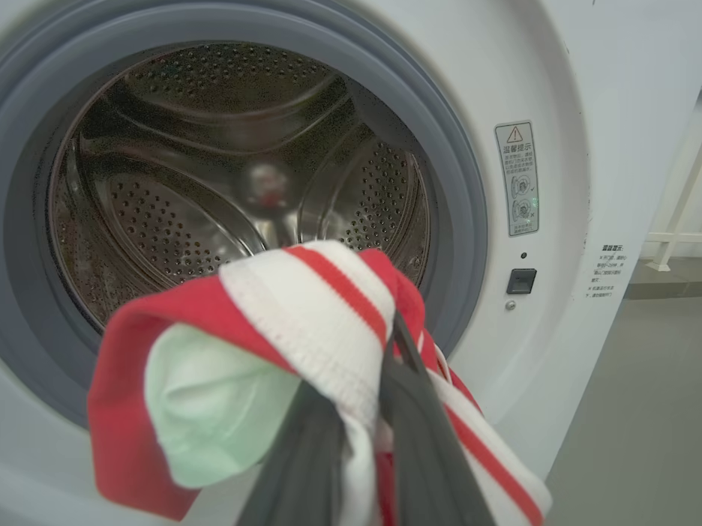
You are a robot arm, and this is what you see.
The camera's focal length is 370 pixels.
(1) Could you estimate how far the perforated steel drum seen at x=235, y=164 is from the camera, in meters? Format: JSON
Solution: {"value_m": 0.563}
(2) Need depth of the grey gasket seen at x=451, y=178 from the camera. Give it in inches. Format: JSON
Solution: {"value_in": 9.6}
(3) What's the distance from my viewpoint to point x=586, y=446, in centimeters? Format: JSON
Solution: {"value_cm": 69.2}
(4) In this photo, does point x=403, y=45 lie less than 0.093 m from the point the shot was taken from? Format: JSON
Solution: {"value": false}
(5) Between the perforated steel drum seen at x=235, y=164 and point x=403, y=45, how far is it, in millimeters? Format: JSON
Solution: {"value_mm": 405}
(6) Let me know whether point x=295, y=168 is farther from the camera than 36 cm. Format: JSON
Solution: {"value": true}
